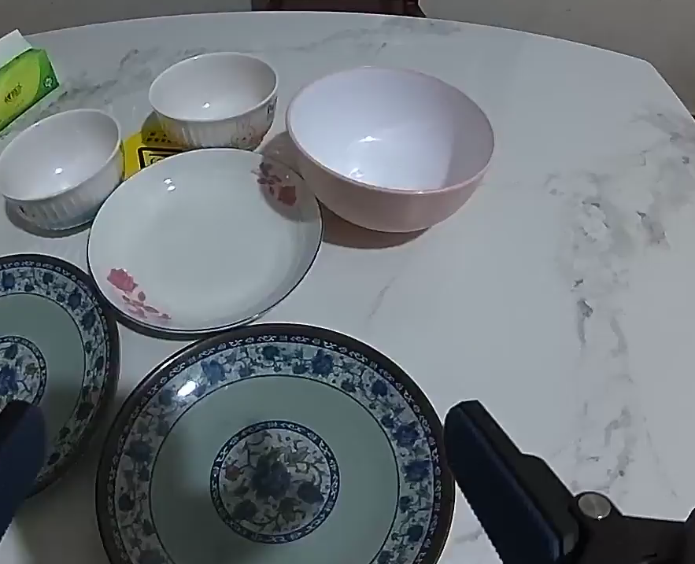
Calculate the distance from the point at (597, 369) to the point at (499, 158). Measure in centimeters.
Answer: Around 21.9 centimeters, point to point.
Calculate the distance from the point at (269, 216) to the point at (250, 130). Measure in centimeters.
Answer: Around 7.6 centimeters, point to point.
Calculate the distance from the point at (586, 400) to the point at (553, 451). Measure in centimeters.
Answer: Around 4.7 centimeters, point to point.
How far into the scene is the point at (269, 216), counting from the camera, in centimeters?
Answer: 36.7 centimeters or so.
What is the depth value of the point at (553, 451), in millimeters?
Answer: It's 284 millimeters away.
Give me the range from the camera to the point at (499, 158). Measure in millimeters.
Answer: About 441 millimeters.
